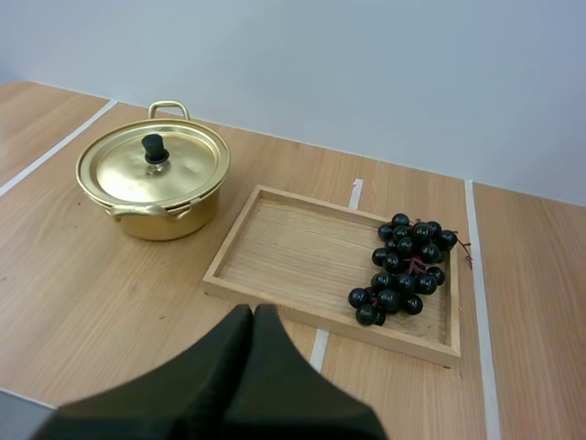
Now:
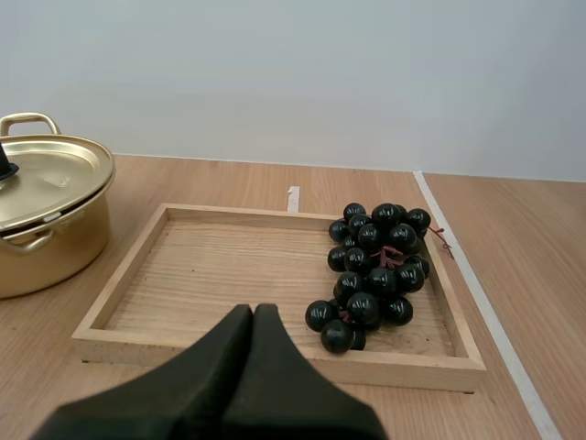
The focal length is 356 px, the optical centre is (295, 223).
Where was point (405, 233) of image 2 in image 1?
[431, 251]
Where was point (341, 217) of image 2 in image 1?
[390, 221]
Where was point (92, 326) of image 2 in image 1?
[213, 275]
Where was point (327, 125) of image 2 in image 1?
[397, 130]
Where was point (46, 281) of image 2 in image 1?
[180, 234]
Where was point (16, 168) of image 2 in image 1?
[168, 154]
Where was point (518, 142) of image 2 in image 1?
[569, 172]
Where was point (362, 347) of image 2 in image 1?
[381, 324]
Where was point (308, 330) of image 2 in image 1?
[348, 304]
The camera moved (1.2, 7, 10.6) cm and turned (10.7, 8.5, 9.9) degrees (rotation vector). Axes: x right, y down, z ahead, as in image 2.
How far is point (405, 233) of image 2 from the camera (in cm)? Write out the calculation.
In image 1: (431, 251)
Lens distortion: small
Without the rotation = (431, 251) rotated by (-10.7, -8.5, -9.9) degrees = (384, 297)
Disparity in y = 297 - 233 = 64 px
Pixels from centre = 297 - 223 = 74 px
Depth = (focal length · move down - pixels from centre · move ahead) / disparity = (356 · 7 - 74 · 10.6) / 64 = (2492 - 784.4) / 64 = 1707.6 / 64 = 26.7 cm
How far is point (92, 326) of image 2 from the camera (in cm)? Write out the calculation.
In image 1: (213, 275)
Lens distortion: small
Without the rotation = (213, 275) rotated by (-10.7, -8.5, -9.9) degrees = (167, 369)
Disparity in x = 167 - 92 = 75 px
Pixels from centre = 167 - 295 = -128 px
Depth = (focal length · move right - pixels from centre · move ahead) / disparity = (356 · 1.2 - (-128) · 10.6) / 75 = (427.2 - (-1356.8)) / 75 = 1784 / 75 = 23.8 cm
